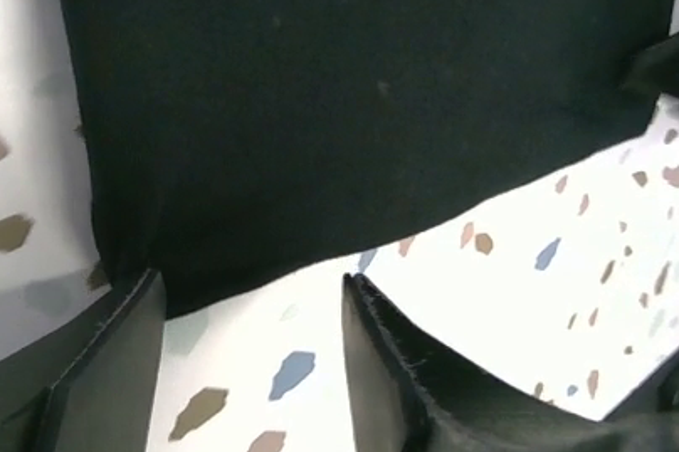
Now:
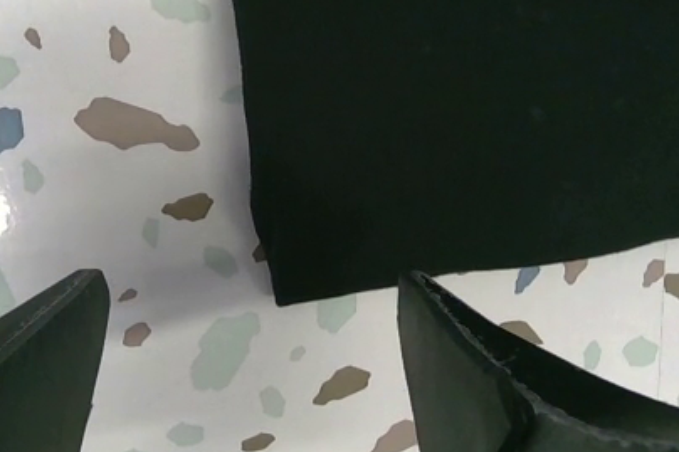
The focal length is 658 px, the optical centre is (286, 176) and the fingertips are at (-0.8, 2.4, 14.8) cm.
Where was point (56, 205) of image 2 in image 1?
out of view
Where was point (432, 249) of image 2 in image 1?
[294, 242]
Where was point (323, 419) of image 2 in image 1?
out of view
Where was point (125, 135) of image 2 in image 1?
out of view
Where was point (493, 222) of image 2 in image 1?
[345, 205]
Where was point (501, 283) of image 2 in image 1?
[349, 265]
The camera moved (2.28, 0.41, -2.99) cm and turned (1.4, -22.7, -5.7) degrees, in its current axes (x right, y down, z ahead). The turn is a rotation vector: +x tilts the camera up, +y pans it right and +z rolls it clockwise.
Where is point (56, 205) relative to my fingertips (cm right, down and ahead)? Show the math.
In image 1: out of view, so can't triangulate
Depth by eye ≈ 16.9 cm
Right of the camera = (x − centre x) × depth ÷ focal length = (56 − 286) × 16.9 ÷ 658 = -5.9 cm
Down from the camera = (y − centre y) × depth ÷ focal length = (205 − 176) × 16.9 ÷ 658 = 0.7 cm
From the fingertips = (right, down, depth) − fingertips = (-5.9, 0.7, 16.9) − (-0.8, 2.4, 14.8) = (-5.1, -1.7, 2.1) cm
If I closed now, would that point be between the fingertips? no
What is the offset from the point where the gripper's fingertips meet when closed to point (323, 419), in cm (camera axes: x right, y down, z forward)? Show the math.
In image 1: out of view, so can't triangulate
Depth by eye ≈ 20.5 cm
Right of the camera = (x − centre x) × depth ÷ focal length = (323 − 286) × 20.5 ÷ 658 = 1.2 cm
Down from the camera = (y − centre y) × depth ÷ focal length = (419 − 176) × 20.5 ÷ 658 = 7.6 cm
From the fingertips = (right, down, depth) − fingertips = (1.2, 7.6, 20.5) − (-0.8, 2.4, 14.8) = (2.0, 5.2, 5.7) cm
If I closed now, would that point be between the fingertips? no
